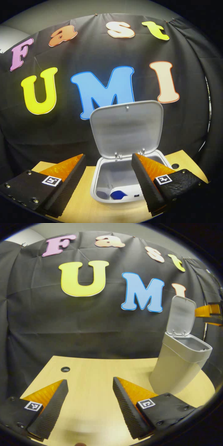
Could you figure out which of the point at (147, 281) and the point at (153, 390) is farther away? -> The point at (147, 281), by depth.
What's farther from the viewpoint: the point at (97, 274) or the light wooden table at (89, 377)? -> Probably the point at (97, 274).
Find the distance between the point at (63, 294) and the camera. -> Roughly 58.2 cm from the viewpoint.
